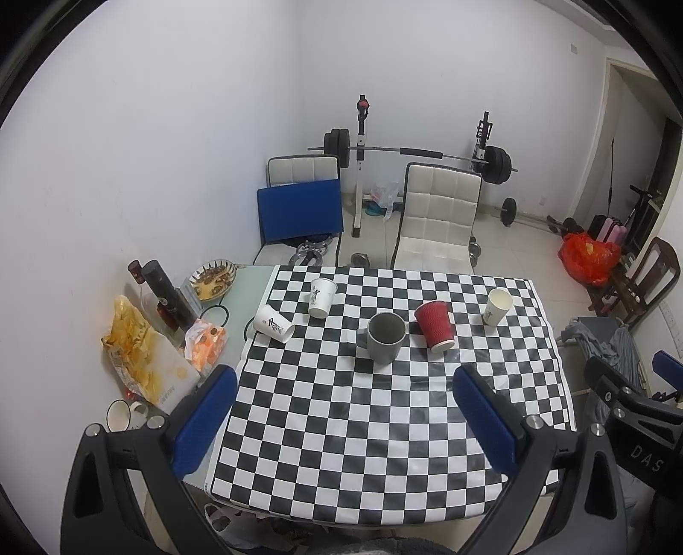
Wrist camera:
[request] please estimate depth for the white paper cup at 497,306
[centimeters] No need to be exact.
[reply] 60 centimeters.
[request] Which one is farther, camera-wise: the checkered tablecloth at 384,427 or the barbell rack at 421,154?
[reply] The barbell rack.
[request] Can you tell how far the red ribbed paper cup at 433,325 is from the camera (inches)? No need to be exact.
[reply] 23 inches.
